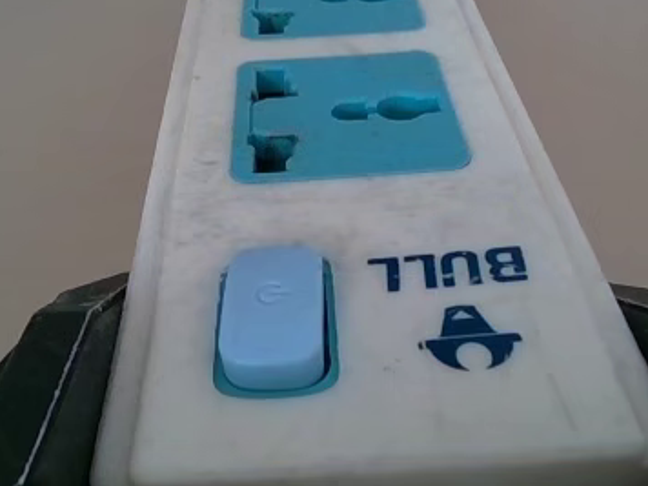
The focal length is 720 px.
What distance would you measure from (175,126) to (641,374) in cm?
6.5

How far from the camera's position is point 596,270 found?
79mm

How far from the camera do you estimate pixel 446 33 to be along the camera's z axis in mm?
120

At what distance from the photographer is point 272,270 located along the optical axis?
2.99 inches

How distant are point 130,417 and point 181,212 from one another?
0.027 m

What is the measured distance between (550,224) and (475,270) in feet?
0.038

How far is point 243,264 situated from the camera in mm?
76

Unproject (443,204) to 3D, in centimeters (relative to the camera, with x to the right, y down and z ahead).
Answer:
(1.4, -0.5, 8.7)

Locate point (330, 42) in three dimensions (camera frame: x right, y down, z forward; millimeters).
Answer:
(1, -33, 119)

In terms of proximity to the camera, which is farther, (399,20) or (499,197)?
(399,20)

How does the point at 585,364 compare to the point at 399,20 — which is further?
the point at 399,20

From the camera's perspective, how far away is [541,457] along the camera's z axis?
6.5 centimetres

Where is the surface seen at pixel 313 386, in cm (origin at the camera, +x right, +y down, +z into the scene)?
(-0.1, 1.4, 7.0)

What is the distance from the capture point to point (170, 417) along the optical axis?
6.7cm

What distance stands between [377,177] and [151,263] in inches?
1.21

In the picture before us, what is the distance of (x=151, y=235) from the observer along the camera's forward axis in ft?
0.271

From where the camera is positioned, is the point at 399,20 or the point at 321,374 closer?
the point at 321,374

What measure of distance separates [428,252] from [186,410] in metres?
0.032

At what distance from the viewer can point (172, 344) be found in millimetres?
72

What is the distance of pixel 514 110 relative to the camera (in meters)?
0.102
